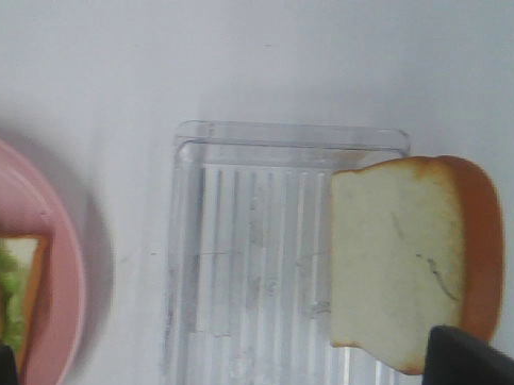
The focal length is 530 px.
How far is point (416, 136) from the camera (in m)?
0.34
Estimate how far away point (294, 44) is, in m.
0.34
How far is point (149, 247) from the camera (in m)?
0.34
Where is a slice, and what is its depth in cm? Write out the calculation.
Position in the image: (418, 223)
Endpoints: (417, 157), (417, 373)
Apparent size = 373 - 157 = 216 px
Physical size ≈ 9.9 cm
Distance from the camera = focal length * physical size / apparent size = 530 * 9.9 / 216 = 24.3 cm
